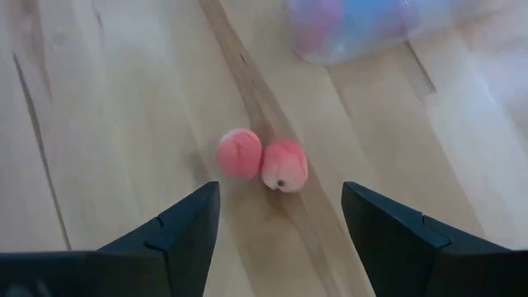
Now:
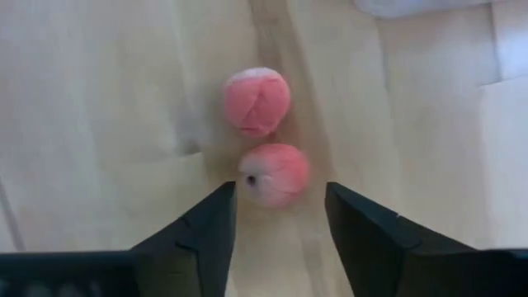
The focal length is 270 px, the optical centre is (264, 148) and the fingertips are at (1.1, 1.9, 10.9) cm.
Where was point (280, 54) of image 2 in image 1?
[260, 106]
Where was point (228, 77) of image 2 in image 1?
[221, 138]
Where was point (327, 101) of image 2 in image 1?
[302, 130]
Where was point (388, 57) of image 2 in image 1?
[342, 91]
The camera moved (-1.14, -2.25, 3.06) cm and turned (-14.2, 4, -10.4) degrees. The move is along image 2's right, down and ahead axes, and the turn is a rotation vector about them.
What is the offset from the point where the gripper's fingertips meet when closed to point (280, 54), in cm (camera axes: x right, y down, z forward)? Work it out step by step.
Same point in image 1: (260, 106)
Lens distortion: small
Without the rotation = (260, 106) rotated by (14.2, -4, 10.4) degrees = (255, 31)
Shift in x = 255 - 280 = -25 px
Pixels from centre = 255 - 264 = -9 px
Depth = (focal length × move right - pixels from centre × move ahead) / shift = (270 × (-1.14) - (-9) × 3.06) / (-25) = (-307.8 - (-27.54)) / (-25) = -280.26 / (-25) = 11.2 cm
Right of the camera = (x - centre x) × depth / focal length = (280 - 264) × 11.2 / 270 = 0.7 cm
Down from the camera = (y - centre y) × depth / focal length = (54 - 148) × 11.2 / 270 = -3.9 cm
From the fingertips = (right, down, depth) - fingertips = (0.7, -3.9, 11.2) - (1.1, 1.9, 10.9) = (-0.4, -5.8, 0.3) cm
Would the fingertips close on that exact spot? no
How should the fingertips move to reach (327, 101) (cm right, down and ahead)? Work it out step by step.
Same point in image 1: (302, 130)
Lens distortion: small
Without the rotation = (302, 130) rotated by (14.2, -4, 10.4) degrees = (293, 67)
Shift in x = 293 - 327 = -34 px
Pixels from centre = 293 - 264 = 29 px
Depth = (focal length × move right - pixels from centre × move ahead) / shift = (270 × (-1.14) - 29 × 3.06) / (-34) = (-307.8 - 88.74) / (-34) = -396.54 / (-34) = 11.7 cm
Right of the camera = (x - centre x) × depth / focal length = (327 - 264) × 11.7 / 270 = 2.7 cm
Down from the camera = (y - centre y) × depth / focal length = (101 - 148) × 11.7 / 270 = -2.0 cm
From the fingertips = (right, down, depth) - fingertips = (2.7, -2.0, 11.7) - (1.1, 1.9, 10.9) = (1.6, -3.9, 0.8) cm
Would the fingertips close on that exact spot? no
